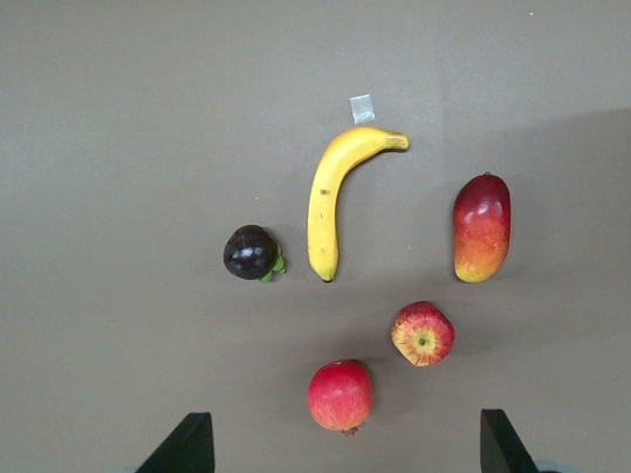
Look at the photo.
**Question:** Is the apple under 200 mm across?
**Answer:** yep

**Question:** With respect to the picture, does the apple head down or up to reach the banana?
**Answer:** up

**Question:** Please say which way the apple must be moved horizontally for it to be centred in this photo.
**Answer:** left

